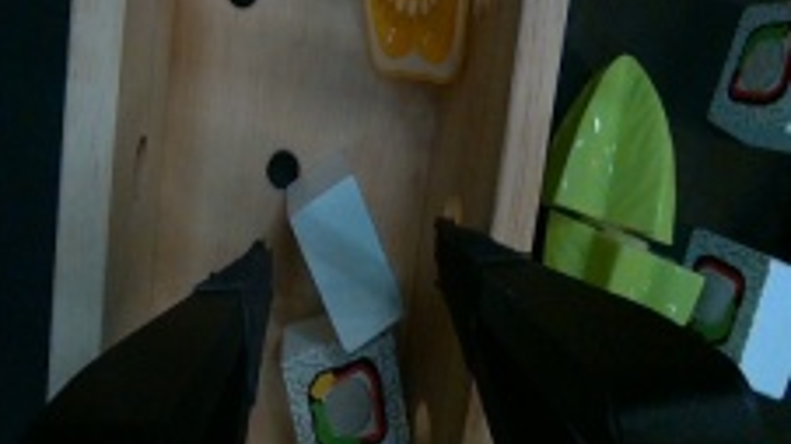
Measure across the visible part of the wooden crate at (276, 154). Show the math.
True size ≈ 11.4 cm
Edge pixels: (64, 141), (539, 172)
Size in pixels = √((539 − 64)² + (172 − 141)²) = 476 px
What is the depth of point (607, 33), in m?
0.205
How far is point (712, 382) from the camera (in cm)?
7.3
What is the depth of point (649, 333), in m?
0.083
